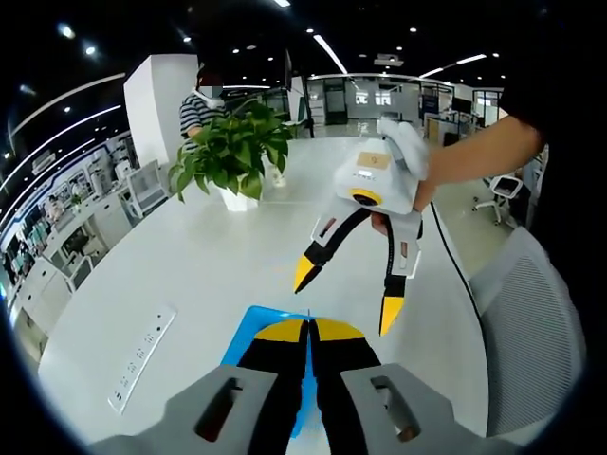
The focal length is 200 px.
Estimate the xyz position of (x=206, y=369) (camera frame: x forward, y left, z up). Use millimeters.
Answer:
(227, 160, -223)

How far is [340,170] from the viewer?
6.35 inches

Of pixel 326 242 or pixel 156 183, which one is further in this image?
pixel 156 183

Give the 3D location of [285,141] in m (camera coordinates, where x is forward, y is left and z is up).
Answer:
(0.518, 0.060, 0.239)

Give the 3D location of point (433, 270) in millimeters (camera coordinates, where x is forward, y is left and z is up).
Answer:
(342, -256, -87)

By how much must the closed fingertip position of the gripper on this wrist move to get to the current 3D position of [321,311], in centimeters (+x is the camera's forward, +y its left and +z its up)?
(19.6, -1.9, -8.0)

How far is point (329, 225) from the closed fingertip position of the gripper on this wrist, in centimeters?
12.6

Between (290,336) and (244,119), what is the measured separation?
57.3 cm

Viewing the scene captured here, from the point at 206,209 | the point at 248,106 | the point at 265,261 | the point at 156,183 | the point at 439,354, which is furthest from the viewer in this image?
the point at 156,183

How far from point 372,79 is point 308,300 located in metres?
6.189

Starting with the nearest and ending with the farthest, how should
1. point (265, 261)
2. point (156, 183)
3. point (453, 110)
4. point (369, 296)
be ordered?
point (369, 296)
point (265, 261)
point (156, 183)
point (453, 110)

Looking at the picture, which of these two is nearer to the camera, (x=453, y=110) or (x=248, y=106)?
(x=248, y=106)

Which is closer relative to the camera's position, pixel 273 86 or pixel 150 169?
pixel 150 169

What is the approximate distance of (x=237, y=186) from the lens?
1.643 ft

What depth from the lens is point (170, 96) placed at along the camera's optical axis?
6.356ft

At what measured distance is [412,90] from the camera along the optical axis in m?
4.161

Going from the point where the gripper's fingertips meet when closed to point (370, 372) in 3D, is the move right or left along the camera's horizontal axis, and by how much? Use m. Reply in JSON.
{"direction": "right", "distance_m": 0.018}

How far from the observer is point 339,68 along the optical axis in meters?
4.245

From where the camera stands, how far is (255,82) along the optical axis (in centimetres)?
425.5

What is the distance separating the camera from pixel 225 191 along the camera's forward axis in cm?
60.3

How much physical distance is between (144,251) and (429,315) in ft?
2.580

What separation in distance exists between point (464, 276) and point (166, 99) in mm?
3465

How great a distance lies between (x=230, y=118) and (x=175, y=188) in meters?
0.252

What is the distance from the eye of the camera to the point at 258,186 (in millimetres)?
527

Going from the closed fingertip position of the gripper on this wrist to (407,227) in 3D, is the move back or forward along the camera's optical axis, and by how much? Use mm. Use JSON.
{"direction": "forward", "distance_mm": 68}

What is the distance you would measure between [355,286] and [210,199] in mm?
683

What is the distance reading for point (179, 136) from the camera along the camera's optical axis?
2.320 m
